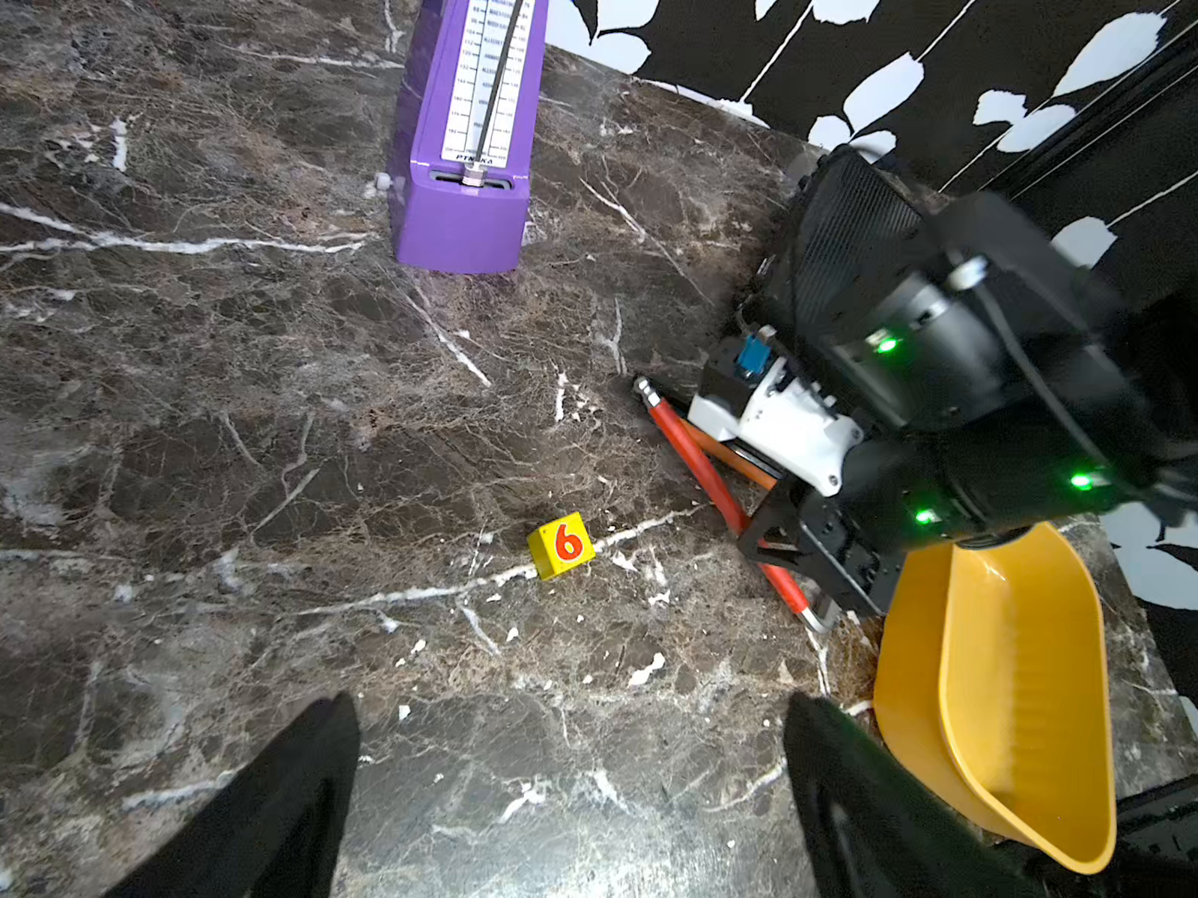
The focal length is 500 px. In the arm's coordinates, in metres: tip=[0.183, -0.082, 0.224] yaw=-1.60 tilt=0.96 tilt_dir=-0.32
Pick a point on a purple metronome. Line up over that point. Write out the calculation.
Purple metronome: at (472, 72)
Where the gripper would land: (434, 698)
Offset right in the picture ≈ -0.031 m (as if seen from straight overhead; perspective puts the point's pixel right of the landing spot)
Offset up in the picture ≈ 0.292 m
Picture right, in the arm's axes = (cos(yaw), sin(yaw)) = (cos(-1.60), sin(-1.60)) = (-0.029, -1.000)
Picture up, in the arm's axes = (-sin(yaw), cos(yaw)) = (1.000, -0.029)
Move = offset right × picture right + offset up × picture up = -0.031 × (-0.029, -1.000) + 0.292 × (1.000, -0.029) = (0.293, 0.023) m
New position = tip + move = (0.183, -0.082) + (0.293, 0.023) = (0.476, -0.059) m
Distance to move = √(0.293² + 0.023²) = 0.294 m
Lined up before moving (within 0.02 m)? 0.294 ≥ 0.02, so no
